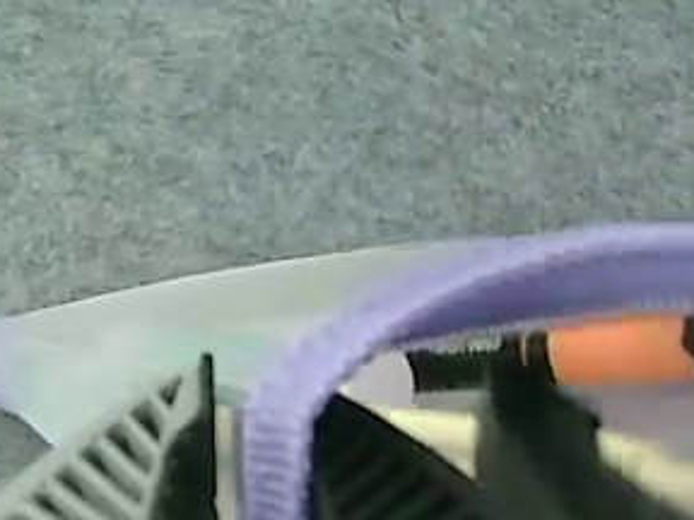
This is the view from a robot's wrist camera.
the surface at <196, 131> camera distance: 34.7 centimeters
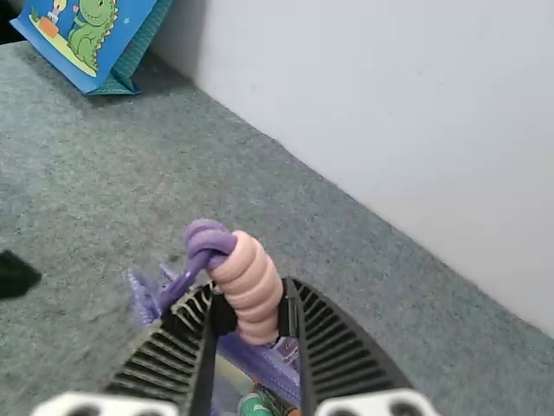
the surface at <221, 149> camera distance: 53.0 centimeters
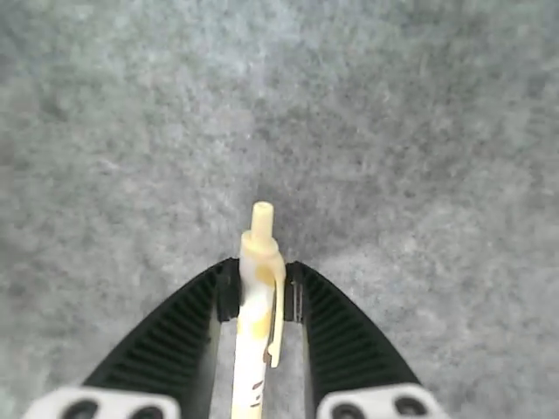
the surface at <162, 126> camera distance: 13.4 centimeters
